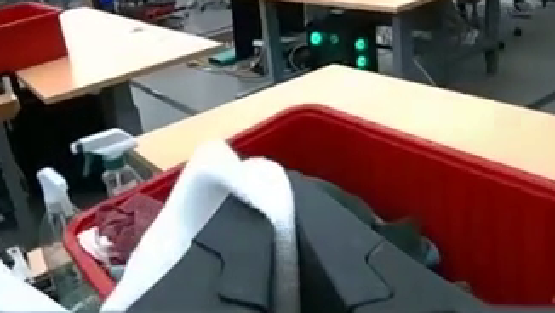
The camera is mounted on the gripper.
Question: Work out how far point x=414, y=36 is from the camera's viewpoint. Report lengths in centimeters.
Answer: 316.5 centimeters

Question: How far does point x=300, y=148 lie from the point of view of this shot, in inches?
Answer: 35.4 inches

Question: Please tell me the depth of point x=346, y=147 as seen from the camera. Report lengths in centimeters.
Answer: 84.3 centimeters

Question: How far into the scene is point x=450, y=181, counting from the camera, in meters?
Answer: 0.712 meters

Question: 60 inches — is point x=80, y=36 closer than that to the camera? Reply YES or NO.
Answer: NO

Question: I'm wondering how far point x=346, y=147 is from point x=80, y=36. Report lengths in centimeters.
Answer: 233.4 centimeters

